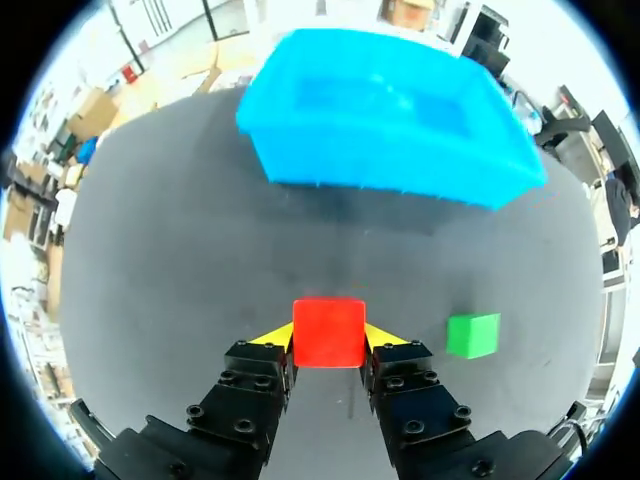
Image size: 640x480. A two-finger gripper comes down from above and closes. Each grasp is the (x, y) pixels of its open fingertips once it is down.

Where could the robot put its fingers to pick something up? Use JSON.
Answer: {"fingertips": [[443, 350], [486, 314]]}

